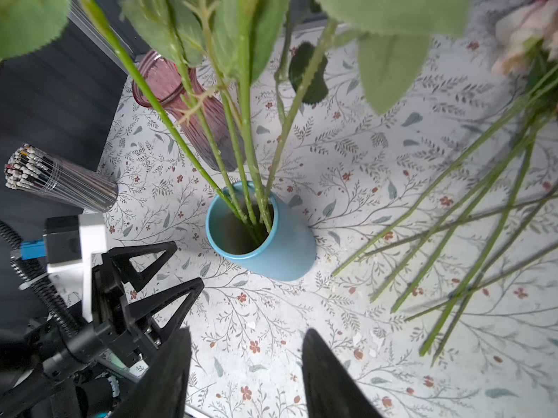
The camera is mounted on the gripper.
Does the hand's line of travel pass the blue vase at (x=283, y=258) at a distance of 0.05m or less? Nope.
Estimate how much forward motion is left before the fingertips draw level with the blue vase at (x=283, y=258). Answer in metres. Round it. 0.15
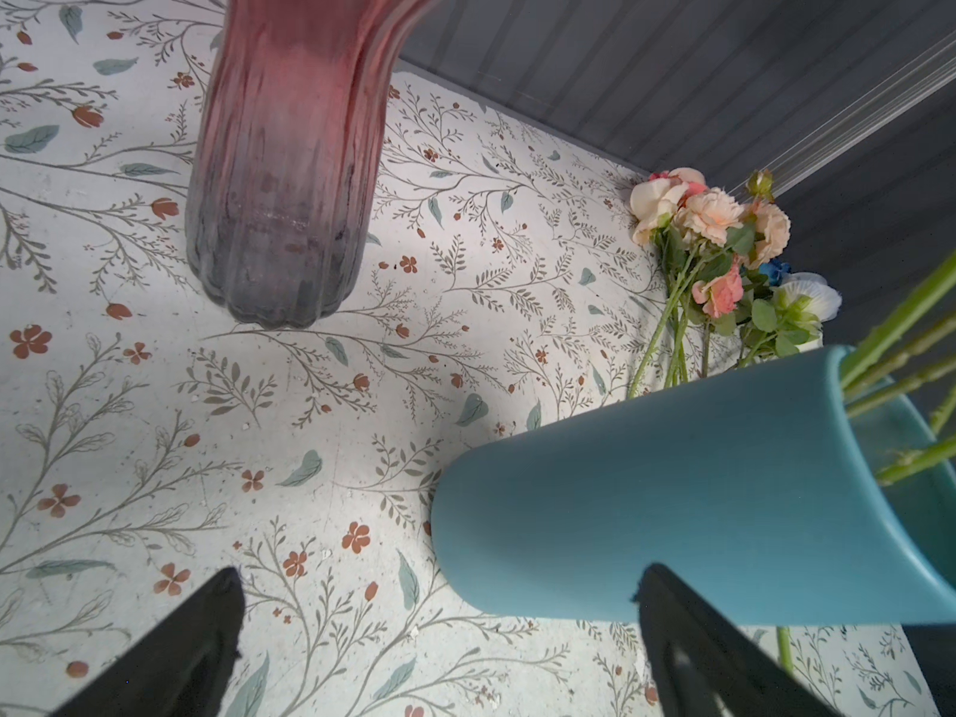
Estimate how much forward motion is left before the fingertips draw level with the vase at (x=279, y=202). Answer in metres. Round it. 0.13
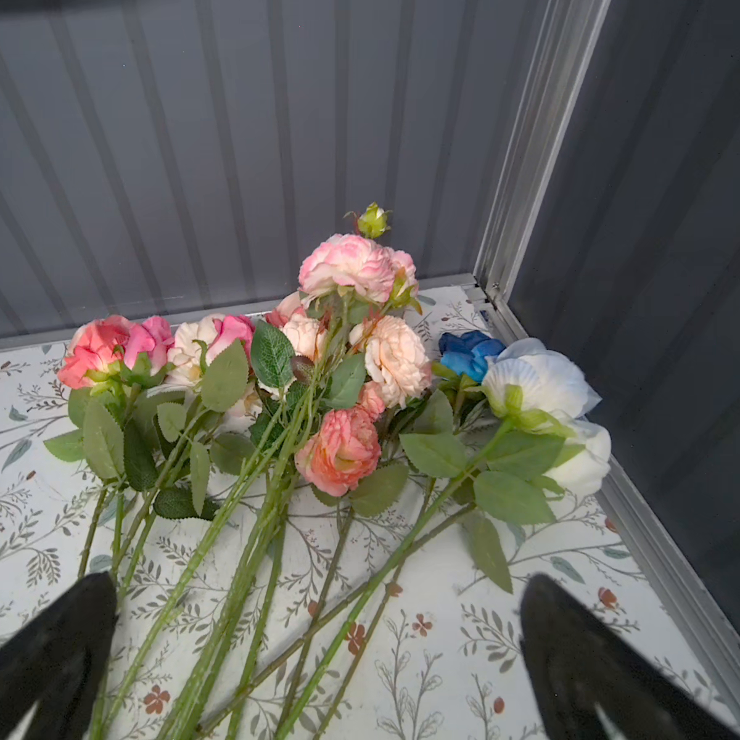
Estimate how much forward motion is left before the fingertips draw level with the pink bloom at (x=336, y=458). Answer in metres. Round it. 0.18
